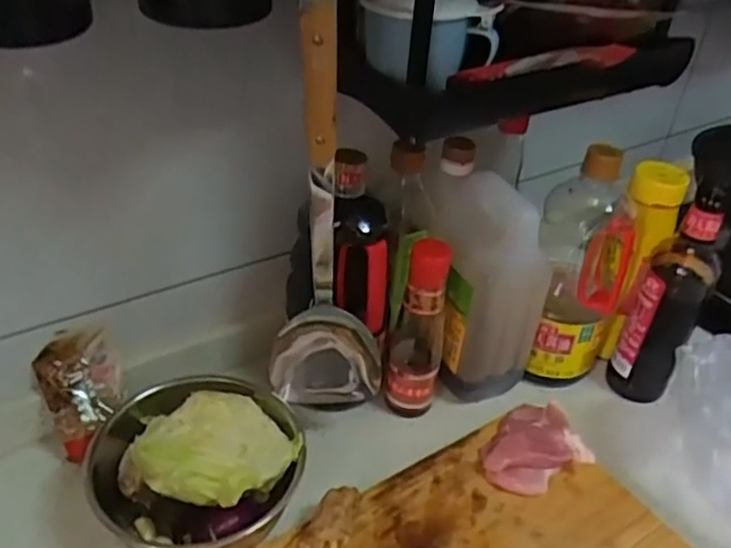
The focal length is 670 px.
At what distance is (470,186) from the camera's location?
0.619 metres

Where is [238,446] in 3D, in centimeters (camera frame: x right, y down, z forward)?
(-9.4, 12.7, 49.4)

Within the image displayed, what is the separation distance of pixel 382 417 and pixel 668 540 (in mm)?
267

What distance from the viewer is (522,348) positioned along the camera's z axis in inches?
25.76

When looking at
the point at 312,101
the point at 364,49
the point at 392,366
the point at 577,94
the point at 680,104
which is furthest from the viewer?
the point at 680,104

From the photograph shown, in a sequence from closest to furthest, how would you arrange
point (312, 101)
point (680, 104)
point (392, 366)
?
point (312, 101)
point (392, 366)
point (680, 104)

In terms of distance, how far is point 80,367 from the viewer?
581 mm

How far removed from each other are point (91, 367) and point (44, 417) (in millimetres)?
56

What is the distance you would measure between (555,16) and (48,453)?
546 mm

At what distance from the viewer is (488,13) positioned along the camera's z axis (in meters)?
0.449

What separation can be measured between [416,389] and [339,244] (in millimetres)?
165

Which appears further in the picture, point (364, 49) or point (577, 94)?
point (577, 94)

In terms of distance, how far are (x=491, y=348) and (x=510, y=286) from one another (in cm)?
7.3

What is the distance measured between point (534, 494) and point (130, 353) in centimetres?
37.7

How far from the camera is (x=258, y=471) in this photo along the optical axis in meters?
0.487

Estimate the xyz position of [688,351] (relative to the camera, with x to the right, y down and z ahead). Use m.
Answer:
(0.282, 0.068, 0.585)

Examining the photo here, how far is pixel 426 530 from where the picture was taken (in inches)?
21.46

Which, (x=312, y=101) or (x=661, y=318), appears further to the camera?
(x=661, y=318)

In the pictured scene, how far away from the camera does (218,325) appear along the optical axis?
654 mm

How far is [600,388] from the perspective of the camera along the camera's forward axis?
710 millimetres

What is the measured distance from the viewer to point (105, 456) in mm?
563

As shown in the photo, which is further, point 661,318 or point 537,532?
point 661,318

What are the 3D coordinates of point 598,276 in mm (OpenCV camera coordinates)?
(241, 3, 694)
